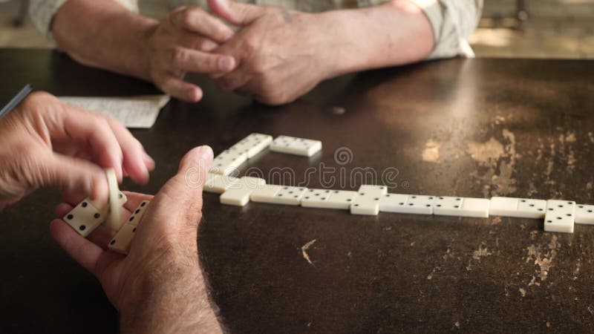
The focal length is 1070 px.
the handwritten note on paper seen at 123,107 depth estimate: 46 inches
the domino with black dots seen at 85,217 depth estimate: 33 inches
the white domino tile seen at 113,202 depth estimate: 33 inches
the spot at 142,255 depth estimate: 31 inches
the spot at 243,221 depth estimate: 35 inches
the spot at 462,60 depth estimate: 52 inches
